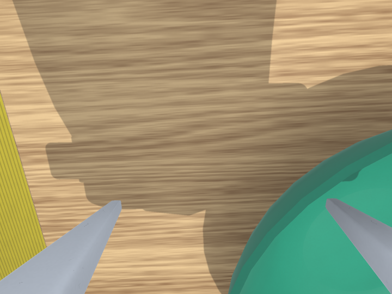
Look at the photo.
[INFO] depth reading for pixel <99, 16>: 0.100 m
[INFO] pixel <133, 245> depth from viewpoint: 0.136 m
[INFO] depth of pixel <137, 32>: 0.102 m
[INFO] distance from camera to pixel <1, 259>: 1.225 m
